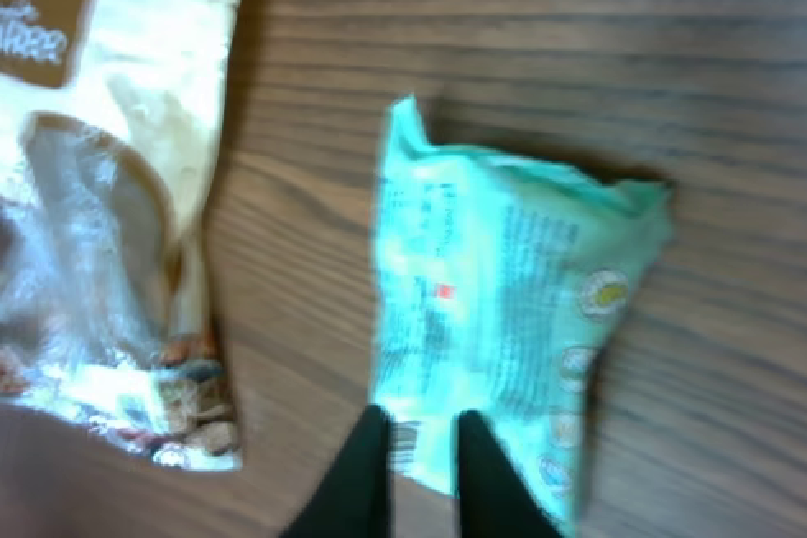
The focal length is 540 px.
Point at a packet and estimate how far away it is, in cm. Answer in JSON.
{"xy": [518, 247], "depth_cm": 12.6}
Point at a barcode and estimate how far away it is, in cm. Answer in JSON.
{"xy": [405, 436], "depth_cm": 14.8}
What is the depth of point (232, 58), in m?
0.189
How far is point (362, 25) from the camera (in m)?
0.164
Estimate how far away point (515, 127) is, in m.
0.150
